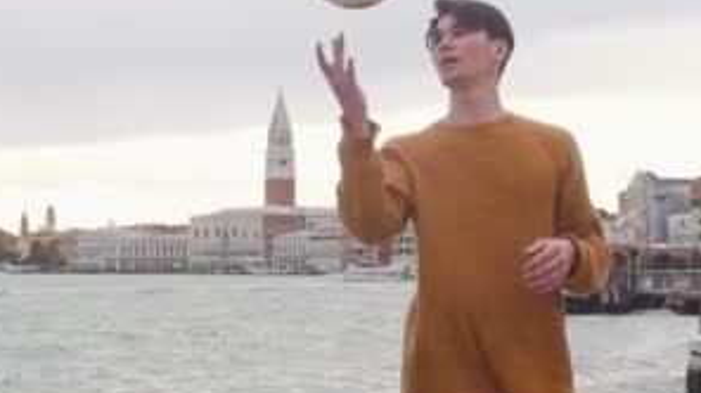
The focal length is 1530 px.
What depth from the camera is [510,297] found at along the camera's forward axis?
11.1ft

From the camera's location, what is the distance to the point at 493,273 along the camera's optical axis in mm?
3373

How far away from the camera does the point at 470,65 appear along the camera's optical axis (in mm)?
3571

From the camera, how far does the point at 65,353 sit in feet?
139

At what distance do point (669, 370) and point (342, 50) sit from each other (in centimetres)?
2997

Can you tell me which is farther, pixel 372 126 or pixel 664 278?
pixel 664 278

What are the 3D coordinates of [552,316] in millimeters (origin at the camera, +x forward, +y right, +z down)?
(3452, 460, 272)

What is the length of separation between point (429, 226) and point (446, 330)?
24 cm

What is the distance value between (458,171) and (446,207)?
0.09 meters

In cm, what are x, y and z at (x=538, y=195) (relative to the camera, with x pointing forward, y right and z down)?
(345, 43, 0)

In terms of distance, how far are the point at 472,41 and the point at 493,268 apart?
563mm

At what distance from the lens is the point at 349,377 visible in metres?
32.2

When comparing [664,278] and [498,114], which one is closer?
[498,114]

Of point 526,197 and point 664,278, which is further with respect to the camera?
point 664,278

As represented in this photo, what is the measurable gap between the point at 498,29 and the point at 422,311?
701mm

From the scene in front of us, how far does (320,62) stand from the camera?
3.34 meters

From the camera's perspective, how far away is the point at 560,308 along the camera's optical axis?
136 inches

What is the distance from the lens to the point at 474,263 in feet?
11.1

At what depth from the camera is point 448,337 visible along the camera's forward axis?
11.2 ft

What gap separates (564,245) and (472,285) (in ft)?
0.75

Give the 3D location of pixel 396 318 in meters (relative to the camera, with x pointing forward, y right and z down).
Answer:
(70.85, 2.15, 5.65)
